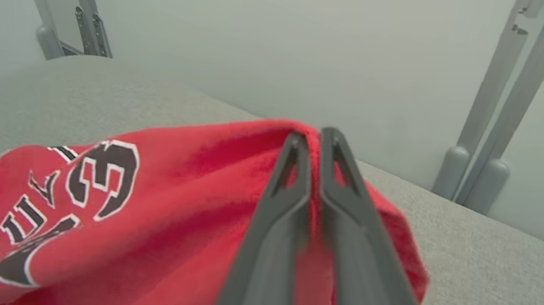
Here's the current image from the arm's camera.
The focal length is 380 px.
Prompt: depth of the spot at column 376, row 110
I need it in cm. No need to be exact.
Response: Roughly 71 cm from the viewpoint.

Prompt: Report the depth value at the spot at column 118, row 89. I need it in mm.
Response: 524 mm or so.

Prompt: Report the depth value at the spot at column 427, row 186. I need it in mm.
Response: 748 mm or so.

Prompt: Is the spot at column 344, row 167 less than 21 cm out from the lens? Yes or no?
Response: Yes

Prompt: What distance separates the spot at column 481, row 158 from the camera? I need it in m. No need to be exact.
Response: Roughly 0.66 m.

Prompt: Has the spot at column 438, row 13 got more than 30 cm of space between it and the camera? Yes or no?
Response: Yes

